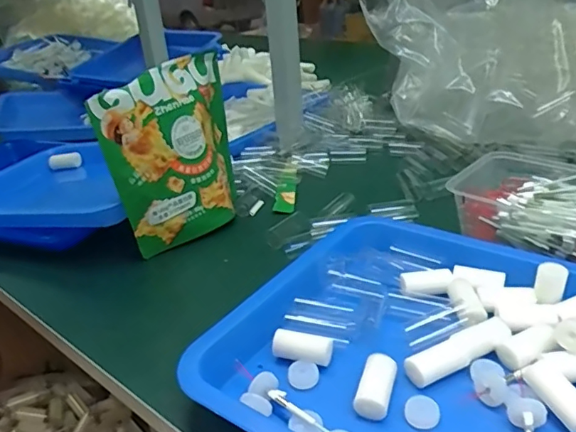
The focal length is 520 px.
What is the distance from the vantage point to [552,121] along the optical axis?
60.4cm

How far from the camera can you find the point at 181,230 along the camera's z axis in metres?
0.53

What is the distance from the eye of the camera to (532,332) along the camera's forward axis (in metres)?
0.36

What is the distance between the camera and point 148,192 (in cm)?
50.0

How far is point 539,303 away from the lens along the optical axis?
0.39 m

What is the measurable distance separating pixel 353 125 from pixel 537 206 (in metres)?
0.37

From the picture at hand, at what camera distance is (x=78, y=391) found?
0.89 metres

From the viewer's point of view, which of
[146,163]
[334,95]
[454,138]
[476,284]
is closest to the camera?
[476,284]

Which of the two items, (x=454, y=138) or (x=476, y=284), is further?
(x=454, y=138)

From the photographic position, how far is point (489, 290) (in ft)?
1.33

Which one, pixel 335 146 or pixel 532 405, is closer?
pixel 532 405

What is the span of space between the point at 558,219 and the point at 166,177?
359 mm

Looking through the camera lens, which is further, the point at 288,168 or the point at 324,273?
the point at 288,168

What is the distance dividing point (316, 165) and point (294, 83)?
14.0cm

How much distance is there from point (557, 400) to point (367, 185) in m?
0.41

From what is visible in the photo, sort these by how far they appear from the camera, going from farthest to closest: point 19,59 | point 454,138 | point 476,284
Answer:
point 19,59 → point 454,138 → point 476,284

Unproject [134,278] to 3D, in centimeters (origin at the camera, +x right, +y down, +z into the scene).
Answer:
(-15.0, 6.1, 50.3)

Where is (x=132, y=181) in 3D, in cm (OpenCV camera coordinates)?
(-14.6, -3.2, 48.3)

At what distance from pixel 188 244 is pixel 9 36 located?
113.7 cm

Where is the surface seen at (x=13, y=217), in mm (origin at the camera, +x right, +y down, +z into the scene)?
(-288, 2, 542)

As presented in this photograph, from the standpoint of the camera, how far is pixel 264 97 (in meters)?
0.95

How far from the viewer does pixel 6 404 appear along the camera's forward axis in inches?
32.19

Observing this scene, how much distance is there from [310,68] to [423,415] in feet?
3.27
